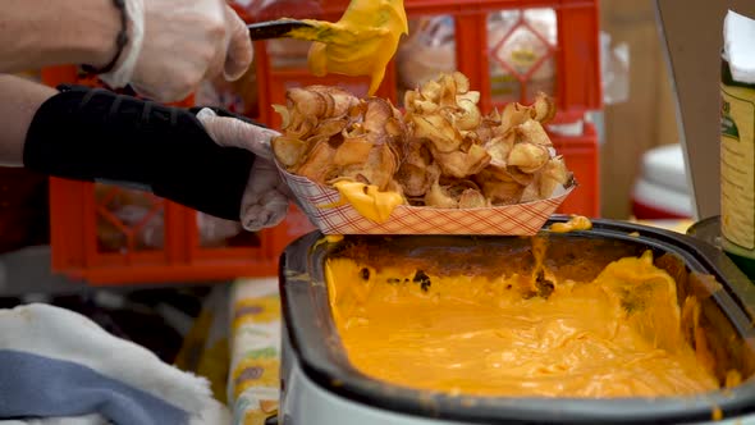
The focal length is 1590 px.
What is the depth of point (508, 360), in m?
1.031
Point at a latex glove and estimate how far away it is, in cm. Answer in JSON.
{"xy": [262, 172], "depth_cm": 125.1}
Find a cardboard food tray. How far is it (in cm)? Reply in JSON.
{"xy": [417, 215], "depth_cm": 107.8}
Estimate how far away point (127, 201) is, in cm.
153.3
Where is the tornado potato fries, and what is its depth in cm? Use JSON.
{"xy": [424, 144], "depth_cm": 109.7}
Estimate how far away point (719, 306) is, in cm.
99.5
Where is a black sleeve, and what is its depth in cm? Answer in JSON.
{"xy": [136, 150], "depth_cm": 127.8}
